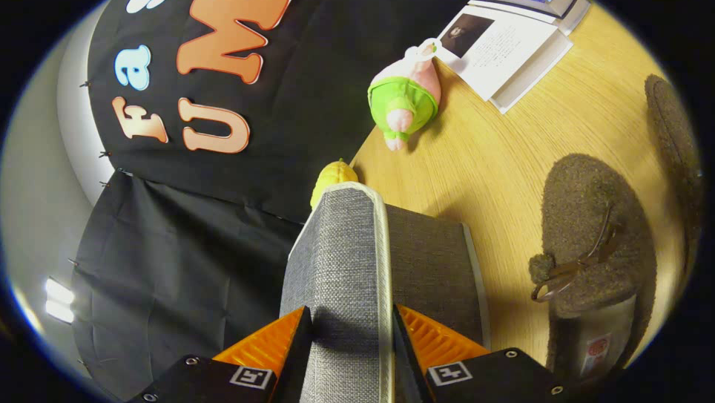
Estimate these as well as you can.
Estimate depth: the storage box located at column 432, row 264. Measured from the camera, the storage box located at column 432, row 264 is 206 millimeters away.
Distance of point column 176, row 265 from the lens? Judging by eye, point column 176, row 265 is 863 millimeters from the camera.
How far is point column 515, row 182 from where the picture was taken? Seen from the camera, point column 515, row 182 lies at a depth of 213 millimeters.
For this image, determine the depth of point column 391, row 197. The range from the camera to point column 391, row 197 is 467 millimeters.
